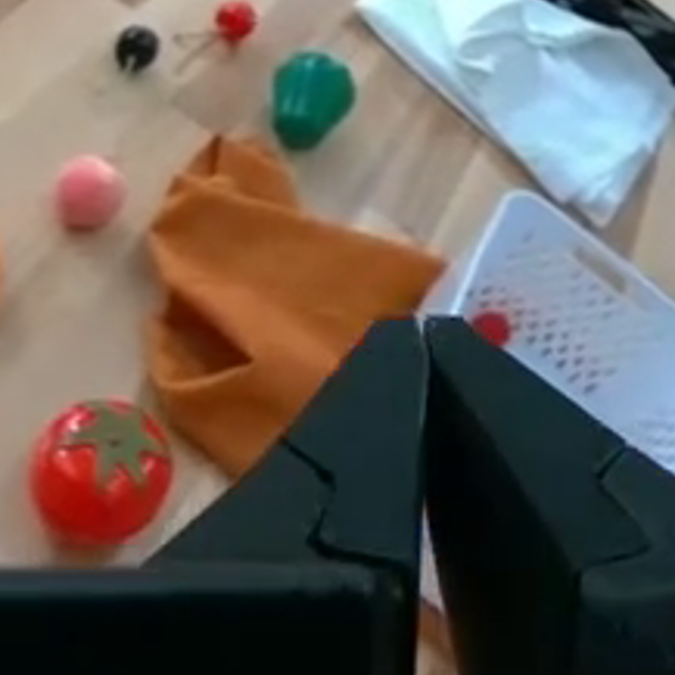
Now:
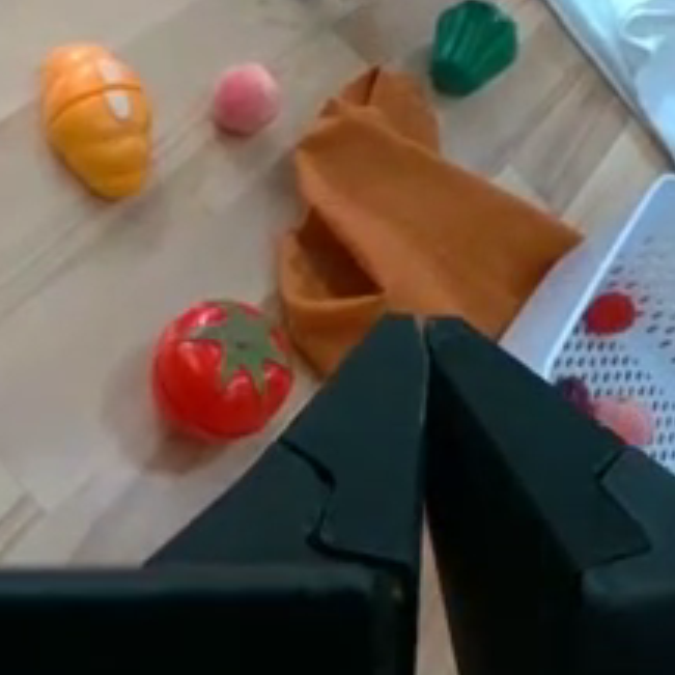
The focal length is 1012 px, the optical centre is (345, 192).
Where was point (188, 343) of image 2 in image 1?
[62, 451]
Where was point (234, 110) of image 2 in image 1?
[79, 205]
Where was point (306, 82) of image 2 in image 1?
[149, 163]
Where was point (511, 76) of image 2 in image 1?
[356, 119]
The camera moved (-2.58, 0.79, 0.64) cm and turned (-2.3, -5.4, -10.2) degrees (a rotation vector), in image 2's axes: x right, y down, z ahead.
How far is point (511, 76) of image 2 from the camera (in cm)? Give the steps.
In image 1: (356, 119)
Lens distortion: small
Without the rotation = (356, 119) rotated by (2.3, 5.4, 10.2) degrees = (468, 89)
Shift in x = 468 - 511 = -43 px
Pixels from centre = 468 - 345 = 123 px
Depth = (focal length * move right - pixels from centre * move ahead) / shift = (1012 * (-2.58) - 123 * 0.64) / (-43) = (-2610.96 - 78.72) / (-43) = -2689.68 / (-43) = 62.6 cm
